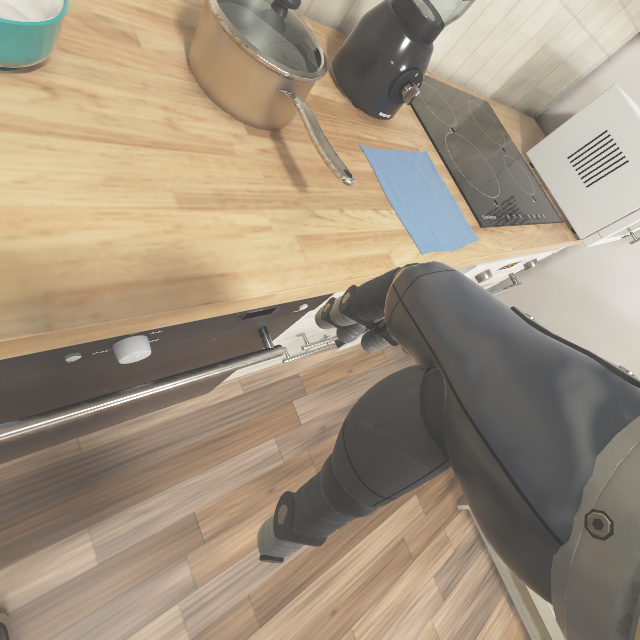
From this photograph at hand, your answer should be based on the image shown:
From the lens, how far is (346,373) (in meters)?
1.651

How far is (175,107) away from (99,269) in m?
0.264

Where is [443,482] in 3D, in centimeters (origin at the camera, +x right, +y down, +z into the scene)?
(56.8, 74.7, 170.1)

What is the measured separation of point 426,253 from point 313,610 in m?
1.177

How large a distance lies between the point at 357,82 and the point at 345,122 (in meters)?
0.083

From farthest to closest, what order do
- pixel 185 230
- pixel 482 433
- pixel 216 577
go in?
pixel 216 577, pixel 185 230, pixel 482 433

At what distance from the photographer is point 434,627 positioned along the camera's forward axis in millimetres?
1378

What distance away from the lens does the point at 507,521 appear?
70mm

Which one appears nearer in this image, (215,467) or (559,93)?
(215,467)

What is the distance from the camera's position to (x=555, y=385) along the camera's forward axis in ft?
0.234

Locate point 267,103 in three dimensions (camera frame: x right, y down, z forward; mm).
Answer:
(-72, -298, 509)

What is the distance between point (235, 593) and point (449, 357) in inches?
50.75

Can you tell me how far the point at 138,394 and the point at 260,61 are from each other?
46.0 cm

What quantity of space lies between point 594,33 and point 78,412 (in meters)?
1.849

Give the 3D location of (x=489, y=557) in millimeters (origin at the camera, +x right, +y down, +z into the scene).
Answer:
(764, 1070, 1667)

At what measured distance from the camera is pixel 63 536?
926mm

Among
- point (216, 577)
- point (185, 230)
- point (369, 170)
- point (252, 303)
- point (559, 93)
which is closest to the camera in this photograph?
point (185, 230)

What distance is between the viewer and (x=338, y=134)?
66.9 cm

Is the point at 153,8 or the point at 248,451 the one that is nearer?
the point at 153,8

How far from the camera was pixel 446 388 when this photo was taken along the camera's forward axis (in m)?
0.090

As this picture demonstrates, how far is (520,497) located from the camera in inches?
2.60

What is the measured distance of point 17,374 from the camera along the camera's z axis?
1.329 feet

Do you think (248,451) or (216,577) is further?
(248,451)
